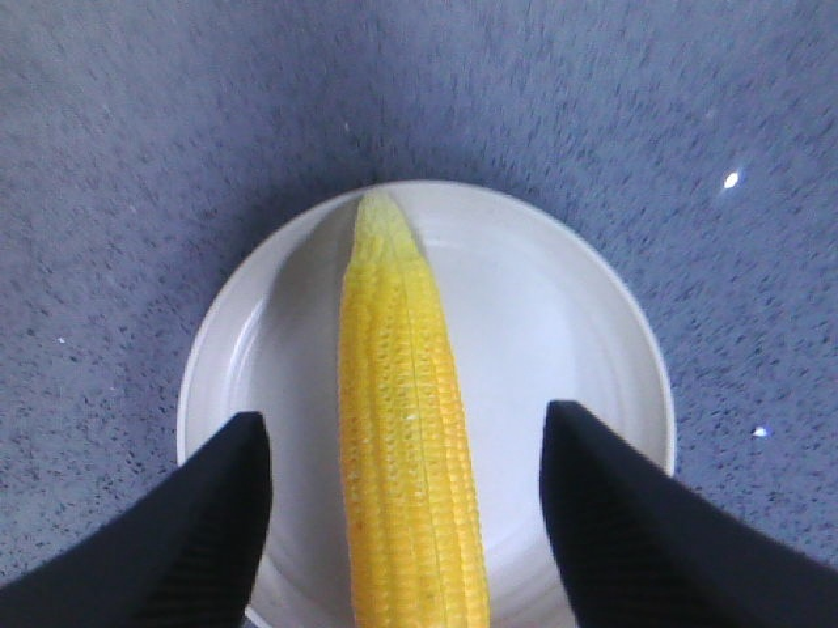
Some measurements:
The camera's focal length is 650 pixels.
Which horizontal direction does the white plate at (545, 321) take toward the corn cob in this image, right or left? -> Left
The white plate at (545, 321) remains still. In the picture, must the corn cob travel down or up to get to it? -> Up
Would moving the gripper ahead by 4 inches leave its fingertips short of the white plate at (545, 321)? Answer yes or no. -> Yes
